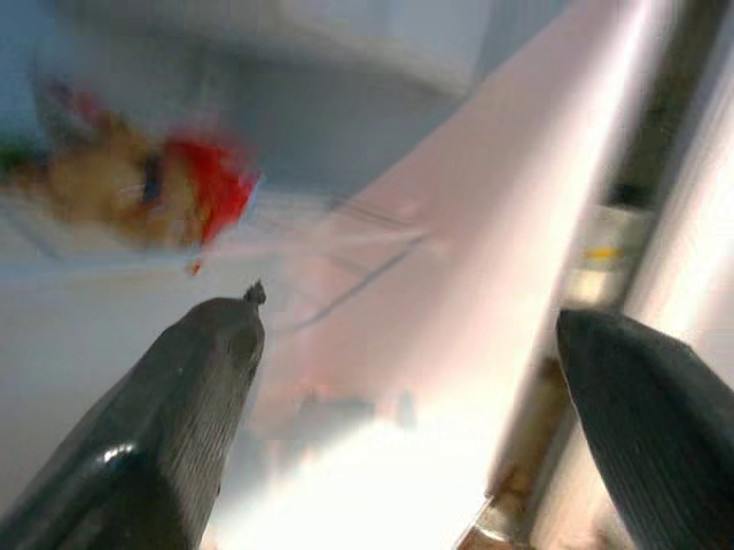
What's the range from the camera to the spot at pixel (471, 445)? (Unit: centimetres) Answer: 37.2 centimetres
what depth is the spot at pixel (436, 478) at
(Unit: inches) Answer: 15.2 inches
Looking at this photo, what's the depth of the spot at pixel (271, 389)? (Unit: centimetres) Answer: 41.9 centimetres
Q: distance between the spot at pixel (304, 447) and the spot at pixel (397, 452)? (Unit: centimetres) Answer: 8.0 centimetres
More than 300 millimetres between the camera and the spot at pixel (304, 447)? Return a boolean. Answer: True
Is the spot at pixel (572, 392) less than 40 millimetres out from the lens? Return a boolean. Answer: False
